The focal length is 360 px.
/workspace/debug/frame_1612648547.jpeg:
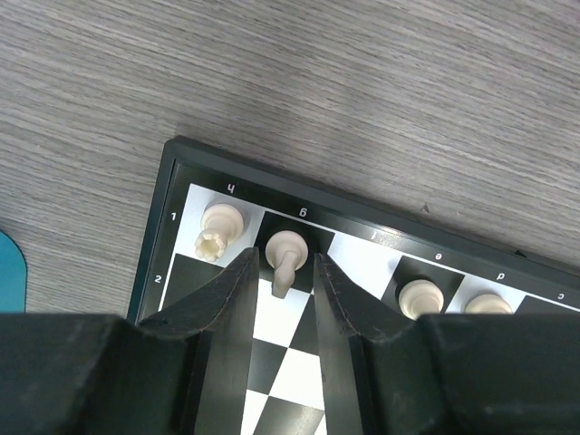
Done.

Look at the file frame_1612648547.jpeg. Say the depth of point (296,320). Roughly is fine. approximately 167 millimetres
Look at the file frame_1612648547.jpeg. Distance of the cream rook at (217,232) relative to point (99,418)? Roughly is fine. approximately 93 millimetres
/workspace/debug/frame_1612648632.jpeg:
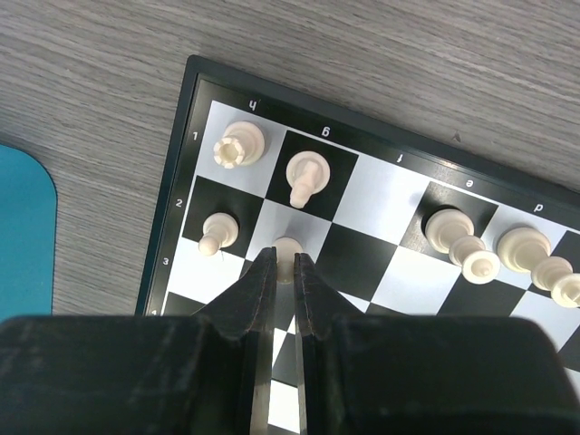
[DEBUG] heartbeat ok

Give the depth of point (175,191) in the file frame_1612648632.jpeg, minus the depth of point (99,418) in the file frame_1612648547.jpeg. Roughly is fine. 124 millimetres
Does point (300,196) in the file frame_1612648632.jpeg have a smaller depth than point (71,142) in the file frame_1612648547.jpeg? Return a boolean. true
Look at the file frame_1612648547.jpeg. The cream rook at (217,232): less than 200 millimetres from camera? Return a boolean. true
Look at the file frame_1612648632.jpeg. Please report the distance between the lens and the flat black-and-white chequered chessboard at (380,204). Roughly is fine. approximately 152 millimetres
